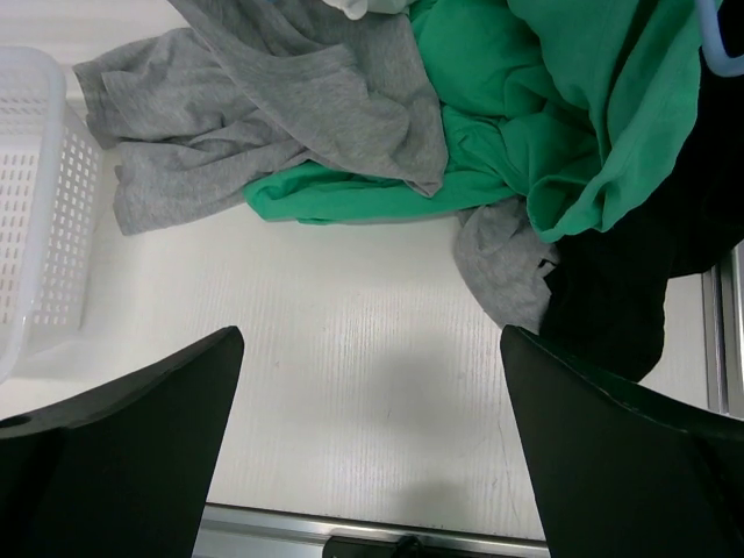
Would lifting the green cloth seen at (570, 95) straight up in the picture leave it on the left side of the image? no
Is the green cloth seen at (570, 95) more or less of a hazard to an arm working on the right side of the view than to one on the left? more
